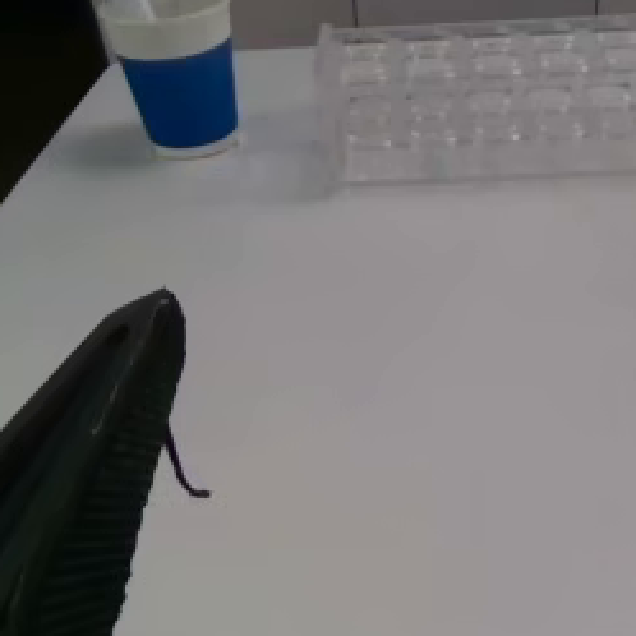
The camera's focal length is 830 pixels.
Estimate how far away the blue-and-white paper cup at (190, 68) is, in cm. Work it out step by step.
Real size ~ 6.4 cm
Edges: (125, 73), (232, 66)
Apparent size = sqrt((232 - 125)**2 + (73 - 66)**2) = 107 px
Depth = focal length * real size / apparent size = 830 * 6.4 / 107 = 49.6 cm
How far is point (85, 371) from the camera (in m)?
0.096
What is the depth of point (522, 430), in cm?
33.8
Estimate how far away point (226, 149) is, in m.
0.542
